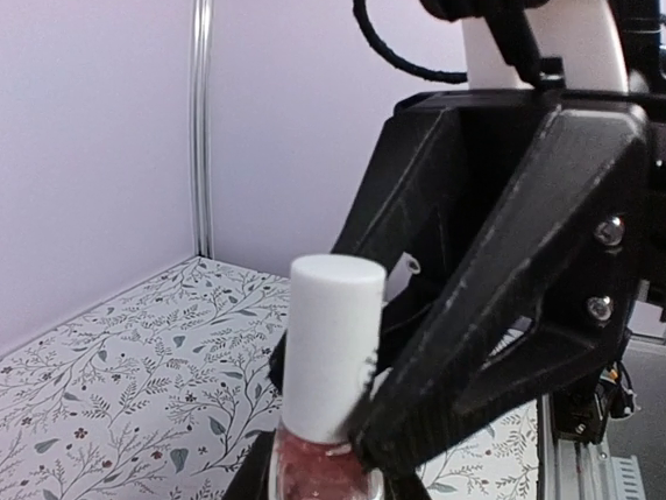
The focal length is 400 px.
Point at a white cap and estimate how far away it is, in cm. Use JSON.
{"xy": [337, 290], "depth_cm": 5.8}
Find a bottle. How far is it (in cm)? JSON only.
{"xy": [321, 492], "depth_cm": 6.0}
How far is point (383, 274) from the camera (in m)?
0.062
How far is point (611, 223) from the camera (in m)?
0.071
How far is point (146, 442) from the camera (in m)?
0.365
